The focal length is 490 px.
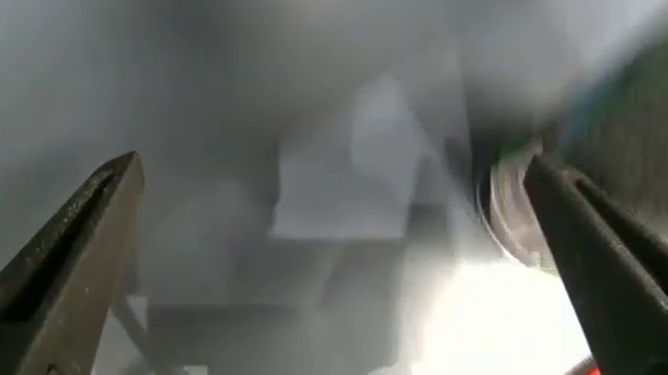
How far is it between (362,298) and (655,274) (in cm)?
9.4

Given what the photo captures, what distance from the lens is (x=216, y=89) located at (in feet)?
0.601

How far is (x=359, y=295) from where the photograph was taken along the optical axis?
172mm

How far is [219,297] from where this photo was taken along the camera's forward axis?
16.6 cm

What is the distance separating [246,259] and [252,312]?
0.71 inches

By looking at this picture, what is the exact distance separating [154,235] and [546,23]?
17.3 centimetres

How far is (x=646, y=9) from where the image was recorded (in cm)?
21.3

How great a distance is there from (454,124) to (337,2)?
6.7 cm

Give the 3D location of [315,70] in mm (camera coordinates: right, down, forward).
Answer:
(-7, -45, 190)

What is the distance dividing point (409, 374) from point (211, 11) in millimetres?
153

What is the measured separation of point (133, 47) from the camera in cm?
18.3

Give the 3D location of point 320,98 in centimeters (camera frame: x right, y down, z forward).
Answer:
(-0.5, -3.4, 18.8)

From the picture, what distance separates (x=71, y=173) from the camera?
0.553 feet

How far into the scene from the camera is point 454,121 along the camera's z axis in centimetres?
19.3

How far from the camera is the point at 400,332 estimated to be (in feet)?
0.560

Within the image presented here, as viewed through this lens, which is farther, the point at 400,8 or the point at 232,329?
the point at 400,8

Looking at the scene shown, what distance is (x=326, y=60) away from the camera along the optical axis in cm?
19.2

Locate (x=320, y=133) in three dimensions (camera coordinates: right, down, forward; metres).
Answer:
(-0.005, -0.020, 0.184)

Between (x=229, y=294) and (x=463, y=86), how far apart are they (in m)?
0.118
